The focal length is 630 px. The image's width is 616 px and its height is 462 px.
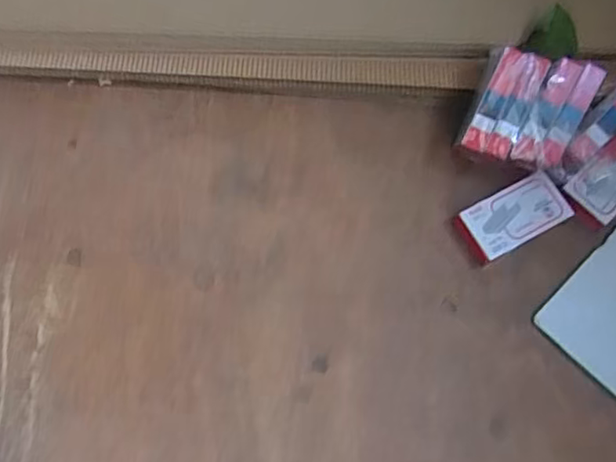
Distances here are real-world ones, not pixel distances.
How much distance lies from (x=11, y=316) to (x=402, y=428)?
0.835 feet

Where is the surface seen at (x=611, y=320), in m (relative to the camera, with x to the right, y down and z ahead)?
(0.198, 0.059, 0.411)

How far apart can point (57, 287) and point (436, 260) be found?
0.816 feet

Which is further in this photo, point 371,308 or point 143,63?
point 143,63

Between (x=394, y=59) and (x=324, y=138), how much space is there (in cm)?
8.1

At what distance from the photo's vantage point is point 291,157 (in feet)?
1.45

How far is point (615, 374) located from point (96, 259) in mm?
343

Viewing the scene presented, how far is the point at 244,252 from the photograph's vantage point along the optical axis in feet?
1.37

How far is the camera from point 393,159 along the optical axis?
1.455 ft

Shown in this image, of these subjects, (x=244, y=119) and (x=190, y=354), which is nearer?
(x=190, y=354)

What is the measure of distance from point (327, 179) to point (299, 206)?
27 mm

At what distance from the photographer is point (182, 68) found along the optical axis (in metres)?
0.46

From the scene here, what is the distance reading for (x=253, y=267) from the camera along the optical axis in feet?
1.36

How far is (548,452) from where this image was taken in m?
0.39

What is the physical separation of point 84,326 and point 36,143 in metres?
0.14

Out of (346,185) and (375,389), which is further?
(346,185)

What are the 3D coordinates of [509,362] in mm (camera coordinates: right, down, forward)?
(129, 85, 403)

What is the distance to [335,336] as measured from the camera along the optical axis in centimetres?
40.4

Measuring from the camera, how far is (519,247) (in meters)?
0.42

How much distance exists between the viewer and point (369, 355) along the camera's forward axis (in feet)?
1.32

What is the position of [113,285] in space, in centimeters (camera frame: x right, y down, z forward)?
(-12.6, 3.5, 40.8)
